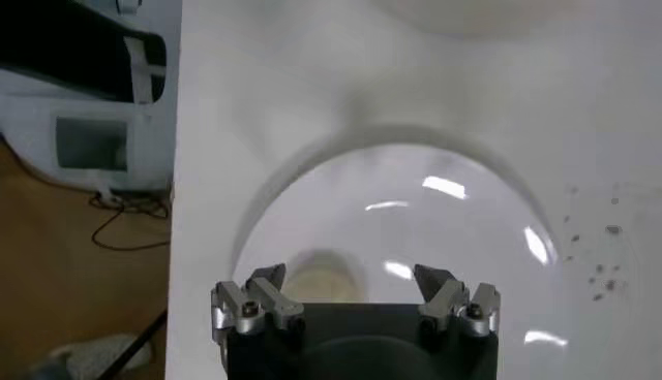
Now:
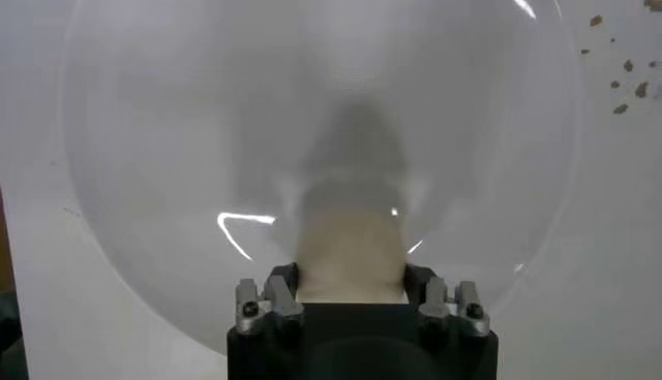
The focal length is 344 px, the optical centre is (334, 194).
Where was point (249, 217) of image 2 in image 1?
hidden
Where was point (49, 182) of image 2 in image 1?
[199, 332]
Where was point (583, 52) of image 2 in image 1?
[569, 258]
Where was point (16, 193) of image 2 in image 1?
[175, 340]
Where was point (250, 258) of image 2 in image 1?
out of view
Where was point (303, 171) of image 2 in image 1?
hidden
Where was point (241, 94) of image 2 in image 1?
[340, 280]
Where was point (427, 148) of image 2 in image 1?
hidden
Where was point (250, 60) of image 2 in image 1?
[348, 259]
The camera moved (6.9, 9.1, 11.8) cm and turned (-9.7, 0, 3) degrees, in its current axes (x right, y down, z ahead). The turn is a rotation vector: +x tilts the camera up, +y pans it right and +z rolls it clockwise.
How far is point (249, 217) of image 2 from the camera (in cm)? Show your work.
Match in image 1: hidden, so can't triangulate
Depth by eye: about 23.7 cm
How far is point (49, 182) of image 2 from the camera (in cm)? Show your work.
Match in image 1: (199, 332)
Lens distortion: small
Corrected for the turn = (199, 332) rotated by (9.7, 0, -3) degrees = (212, 275)
Disparity in x = 212 - 49 = 163 px
Pixels from centre = 212 - 334 = -122 px
Depth = (focal length * move right - pixels from centre * move ahead) / disparity = (344 * 6.9 - (-122) * 11.8) / 163 = (2373.6 - (-1439.6)) / 163 = 3813.2 / 163 = 23.4 cm
